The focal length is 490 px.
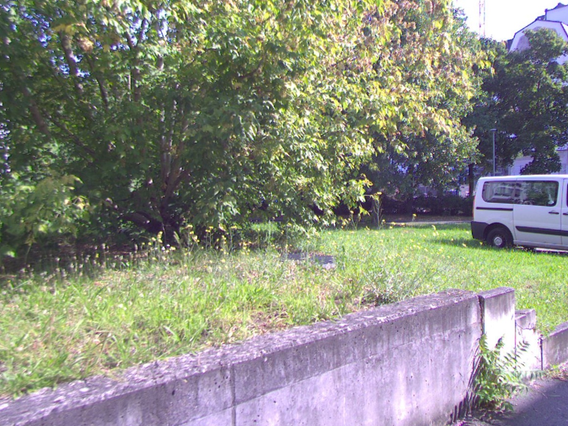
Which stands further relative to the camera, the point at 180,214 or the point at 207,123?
the point at 180,214

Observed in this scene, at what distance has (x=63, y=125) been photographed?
696 cm

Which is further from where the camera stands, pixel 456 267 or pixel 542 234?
pixel 542 234

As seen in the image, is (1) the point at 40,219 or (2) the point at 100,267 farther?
(2) the point at 100,267

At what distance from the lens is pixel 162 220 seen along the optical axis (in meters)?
6.65

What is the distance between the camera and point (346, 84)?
4651 mm

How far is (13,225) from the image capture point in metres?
3.70

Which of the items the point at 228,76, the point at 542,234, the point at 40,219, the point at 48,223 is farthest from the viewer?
the point at 542,234

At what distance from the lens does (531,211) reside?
38.2 ft

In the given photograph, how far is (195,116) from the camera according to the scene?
4.46 meters

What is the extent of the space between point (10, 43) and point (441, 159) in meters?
17.3

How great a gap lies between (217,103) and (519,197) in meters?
9.80

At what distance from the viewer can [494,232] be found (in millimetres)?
12462

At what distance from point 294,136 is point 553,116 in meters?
24.2

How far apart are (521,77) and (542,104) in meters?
1.90

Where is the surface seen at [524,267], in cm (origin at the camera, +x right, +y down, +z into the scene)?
(395, 85, 802)

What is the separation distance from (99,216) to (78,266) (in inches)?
48.6

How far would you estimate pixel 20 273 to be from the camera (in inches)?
167

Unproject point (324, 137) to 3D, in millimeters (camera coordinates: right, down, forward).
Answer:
(567, -1009, 6776)

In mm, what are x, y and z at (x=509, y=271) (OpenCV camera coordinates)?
(3359, 836, 7295)

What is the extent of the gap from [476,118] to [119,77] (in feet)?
79.8

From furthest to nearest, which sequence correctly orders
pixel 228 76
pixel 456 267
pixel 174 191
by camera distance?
1. pixel 456 267
2. pixel 174 191
3. pixel 228 76

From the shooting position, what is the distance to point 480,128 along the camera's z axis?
25471 mm
